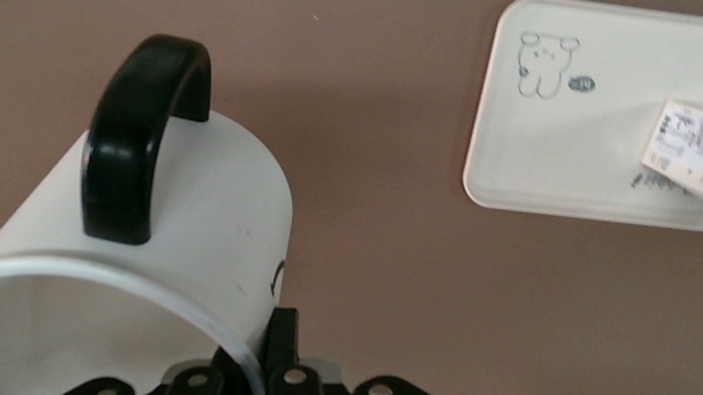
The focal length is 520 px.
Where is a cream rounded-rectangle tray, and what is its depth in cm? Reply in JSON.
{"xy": [581, 72], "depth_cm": 51.2}
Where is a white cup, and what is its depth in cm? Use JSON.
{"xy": [57, 309], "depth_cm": 18.2}
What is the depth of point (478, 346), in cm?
61.1
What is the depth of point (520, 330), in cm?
60.6
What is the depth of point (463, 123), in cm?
52.9
